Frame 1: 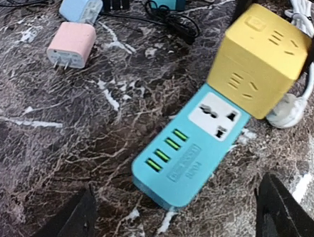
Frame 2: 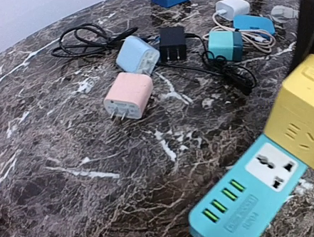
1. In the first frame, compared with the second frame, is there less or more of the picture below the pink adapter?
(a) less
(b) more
(b) more
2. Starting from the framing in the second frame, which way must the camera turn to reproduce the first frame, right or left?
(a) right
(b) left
(a) right
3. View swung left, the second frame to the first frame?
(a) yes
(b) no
(b) no
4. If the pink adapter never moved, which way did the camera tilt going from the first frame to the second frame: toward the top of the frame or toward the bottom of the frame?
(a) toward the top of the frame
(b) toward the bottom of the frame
(a) toward the top of the frame
